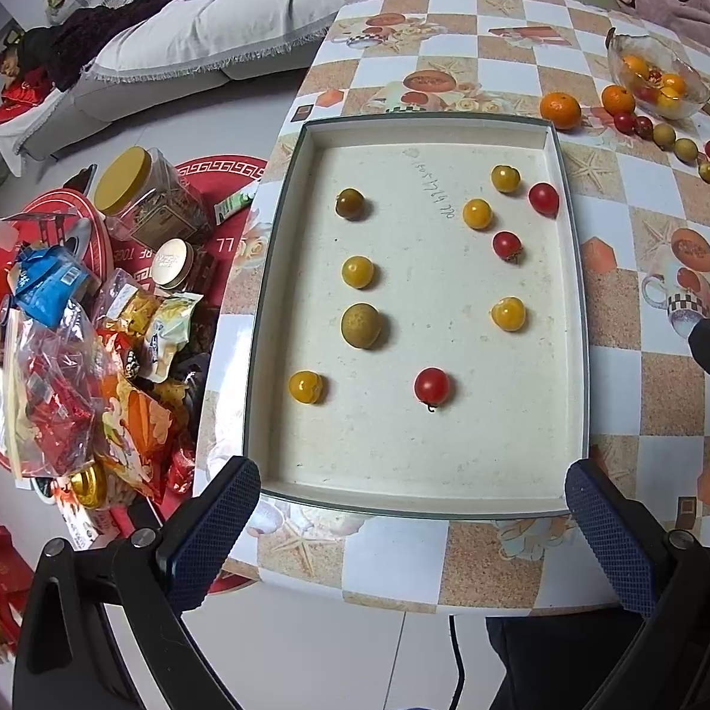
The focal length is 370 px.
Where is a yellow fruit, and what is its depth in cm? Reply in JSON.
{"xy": [508, 313], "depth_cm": 22.5}
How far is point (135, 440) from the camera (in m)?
0.340
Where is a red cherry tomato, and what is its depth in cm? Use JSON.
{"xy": [431, 386], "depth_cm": 22.0}
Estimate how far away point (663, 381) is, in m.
0.228
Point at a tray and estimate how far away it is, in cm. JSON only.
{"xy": [497, 450], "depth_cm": 22.7}
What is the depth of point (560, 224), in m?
0.247
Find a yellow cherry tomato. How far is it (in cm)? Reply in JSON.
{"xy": [305, 386], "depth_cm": 23.0}
